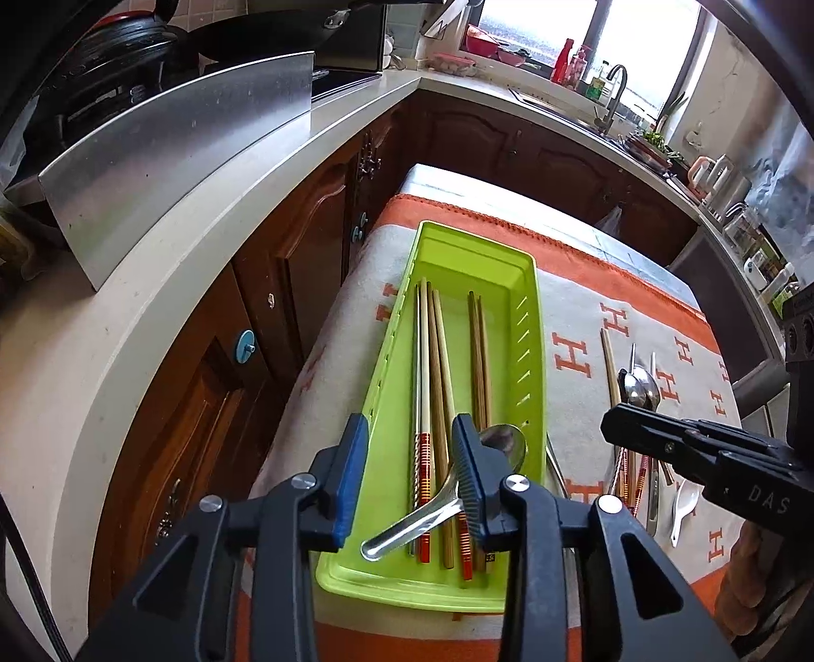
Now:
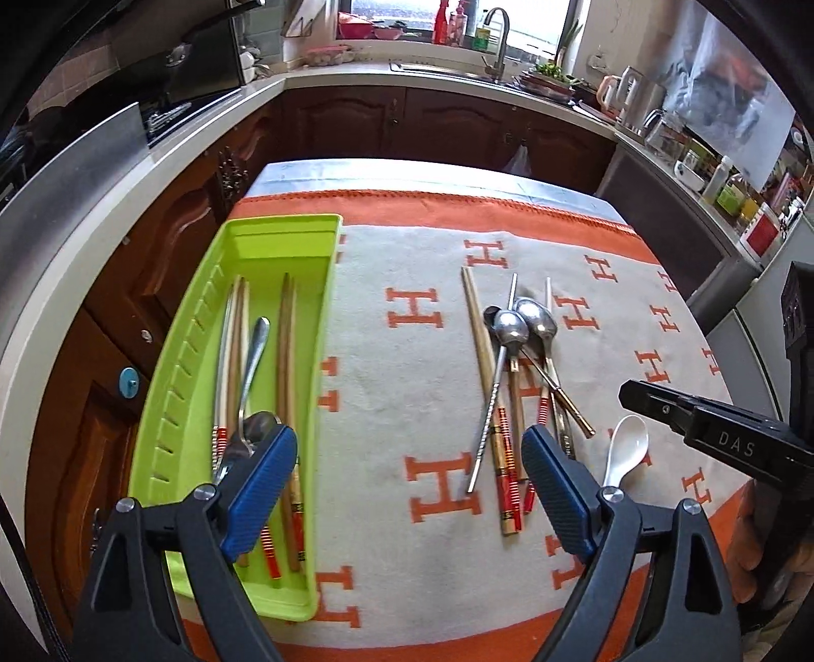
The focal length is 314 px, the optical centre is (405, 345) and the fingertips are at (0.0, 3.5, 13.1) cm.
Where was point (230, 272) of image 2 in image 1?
[416, 272]
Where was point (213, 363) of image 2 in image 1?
[408, 363]
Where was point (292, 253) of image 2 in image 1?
[476, 273]
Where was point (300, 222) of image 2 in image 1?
[489, 247]
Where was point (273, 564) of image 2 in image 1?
[468, 566]
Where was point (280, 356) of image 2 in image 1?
[477, 373]
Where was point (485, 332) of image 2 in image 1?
[618, 389]
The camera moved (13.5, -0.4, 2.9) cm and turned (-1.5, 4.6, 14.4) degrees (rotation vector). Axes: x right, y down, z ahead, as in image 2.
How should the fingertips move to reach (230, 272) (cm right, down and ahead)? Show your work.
In image 1: (416, 272)
Lens distortion: too large to triangulate
Depth by eye ≈ 26.0 cm
Right of the camera ≈ -16.6 cm
Down from the camera ≈ -7.0 cm
From the fingertips = (right, down, depth) - fingertips = (-16.6, -7.0, 26.0) - (0.0, 3.5, 13.1) = (-16.6, -10.5, 12.9) cm
Between the fingers? no
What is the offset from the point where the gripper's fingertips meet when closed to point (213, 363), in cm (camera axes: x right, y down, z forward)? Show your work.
In image 1: (408, 363)
Lens distortion: too large to triangulate
Depth by eye ≈ 21.3 cm
Right of the camera ≈ -15.0 cm
Down from the camera ≈ 1.4 cm
From the fingertips = (right, down, depth) - fingertips = (-15.0, 1.4, 21.3) - (0.0, 3.5, 13.1) = (-15.0, -2.1, 8.2) cm
Between the fingers? no
